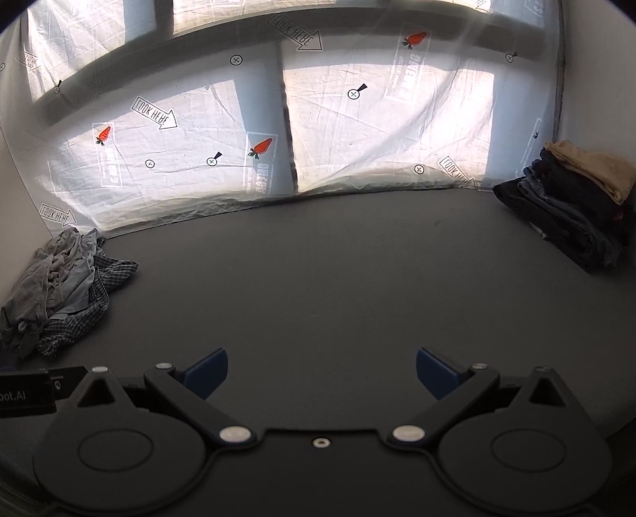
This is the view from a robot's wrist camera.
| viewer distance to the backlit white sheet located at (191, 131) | 64.8 centimetres |
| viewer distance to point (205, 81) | 56.3 centimetres |
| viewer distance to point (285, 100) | 62.3 centimetres |
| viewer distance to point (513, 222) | 63.2 centimetres |
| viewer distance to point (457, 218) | 66.1 centimetres |
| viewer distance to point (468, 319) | 42.4 centimetres |
